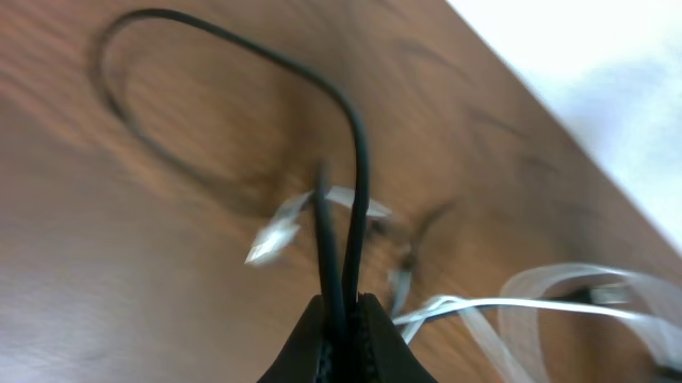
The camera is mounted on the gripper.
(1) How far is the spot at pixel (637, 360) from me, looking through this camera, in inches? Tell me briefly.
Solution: The spot at pixel (637, 360) lies at roughly 19.8in from the camera.
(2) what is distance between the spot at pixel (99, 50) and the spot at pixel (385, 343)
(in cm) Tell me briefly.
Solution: Straight-line distance, the spot at pixel (99, 50) to the spot at pixel (385, 343): 27.5cm.
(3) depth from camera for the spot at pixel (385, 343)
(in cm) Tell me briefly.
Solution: The camera sees the spot at pixel (385, 343) at a depth of 6.7cm.
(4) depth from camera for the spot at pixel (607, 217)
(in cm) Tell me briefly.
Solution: In camera coordinates, the spot at pixel (607, 217) has a depth of 50.5cm.
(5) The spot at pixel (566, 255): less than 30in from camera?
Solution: yes
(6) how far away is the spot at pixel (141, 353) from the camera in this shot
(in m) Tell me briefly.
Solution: The spot at pixel (141, 353) sits 0.229m from the camera.
